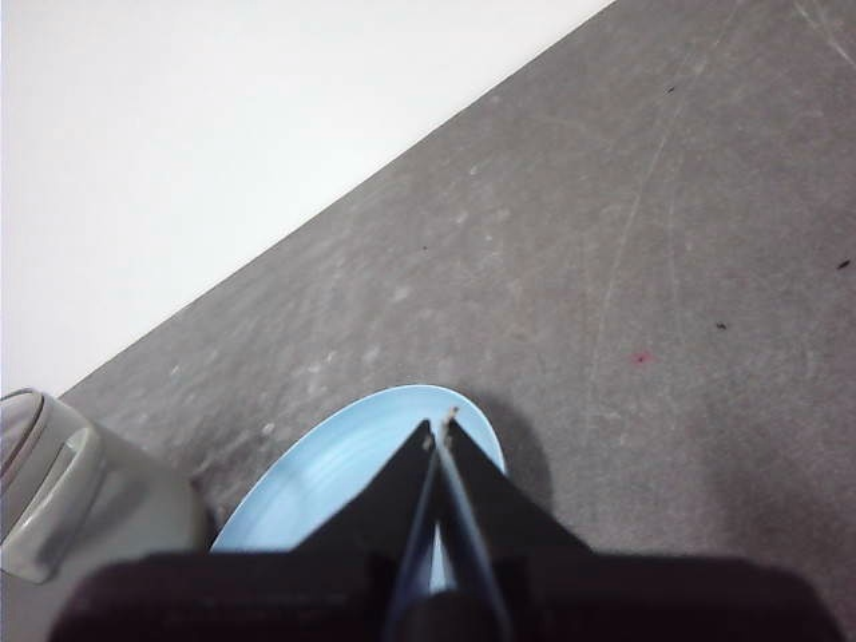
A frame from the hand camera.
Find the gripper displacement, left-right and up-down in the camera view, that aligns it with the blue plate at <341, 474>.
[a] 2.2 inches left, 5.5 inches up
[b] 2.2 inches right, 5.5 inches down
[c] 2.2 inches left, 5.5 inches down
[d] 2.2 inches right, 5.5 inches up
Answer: [c] 2.2 inches left, 5.5 inches down
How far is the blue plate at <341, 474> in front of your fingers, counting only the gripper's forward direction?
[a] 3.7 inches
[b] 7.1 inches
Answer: [b] 7.1 inches
